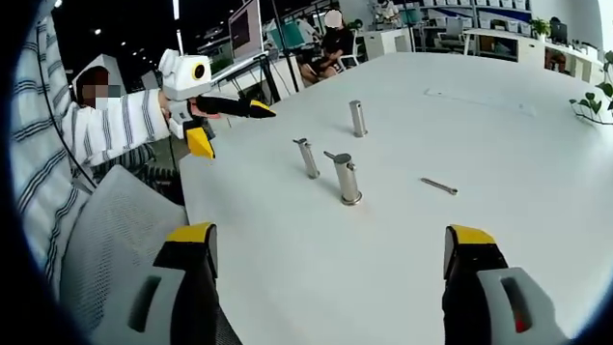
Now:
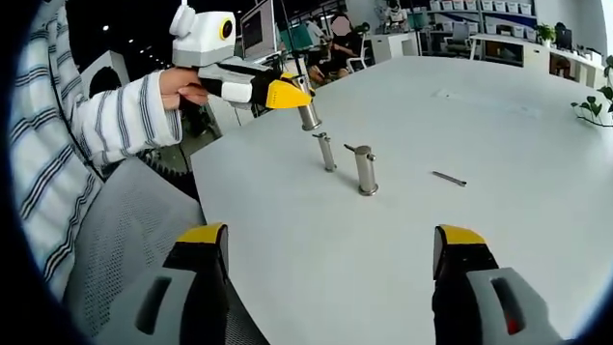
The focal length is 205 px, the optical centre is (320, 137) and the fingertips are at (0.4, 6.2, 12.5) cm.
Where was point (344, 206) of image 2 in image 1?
[327, 215]
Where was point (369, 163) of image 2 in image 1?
[349, 172]
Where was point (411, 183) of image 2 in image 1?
[398, 191]
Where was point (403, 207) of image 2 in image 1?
[388, 218]
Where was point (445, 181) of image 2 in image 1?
[435, 188]
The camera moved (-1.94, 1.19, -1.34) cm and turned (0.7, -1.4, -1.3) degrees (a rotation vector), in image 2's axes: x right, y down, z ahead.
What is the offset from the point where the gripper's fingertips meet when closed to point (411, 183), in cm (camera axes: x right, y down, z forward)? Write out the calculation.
In image 1: (398, 191)
Lens distortion: small
Corrected for the turn = (398, 191) rotated by (-0.7, 1.4, 1.3) degrees = (403, 196)
Parallax in y = 196 - 183 = 13 px
Pixels from centre = 196 - 137 = 59 px
Depth = (focal length * move down - pixels from centre * move ahead) / parallax = (205 * 1.19 - 59 * (-1.34)) / 13 = (243.95 - (-79.06)) / 13 = 323.01 / 13 = 24.8 cm
Right of the camera: about 12.0 cm
Down from the camera: about 6.0 cm
Offset = (right, down, depth) - fingertips = (12.0, 6.0, 24.8) - (0.4, 6.2, 12.5) = (11.6, -0.2, 12.3) cm
Is that point where the fingertips would close? no
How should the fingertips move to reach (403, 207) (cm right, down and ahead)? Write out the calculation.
In image 1: (388, 218)
Lens distortion: too large to triangulate
Depth: about 22.1 cm
Right of the camera: about 9.8 cm
Down from the camera: about 8.3 cm
Offset = (right, down, depth) - fingertips = (9.8, 8.3, 22.1) - (0.4, 6.2, 12.5) = (9.4, 2.1, 9.6) cm
Is that point where the fingertips would close? no
